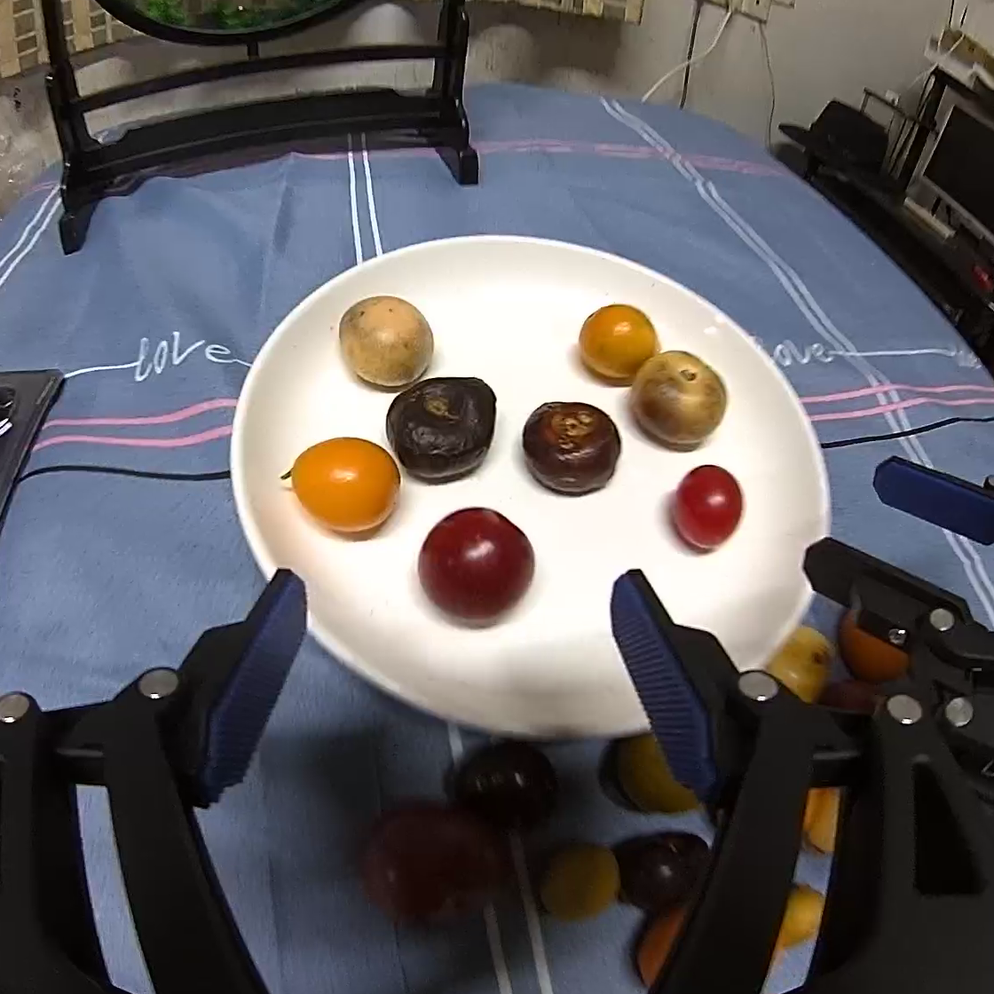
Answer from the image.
Suppose a robot must pull the small red tomato at (x=706, y=504), not push it, so it ends up further off-centre in the image. Which side of the small red tomato at (x=706, y=504) should the gripper hold, right or left?
right
Suppose each object is pasted where the other one was. Is the dark red plum now to the left or right of the small red tomato at (x=706, y=504)?
right
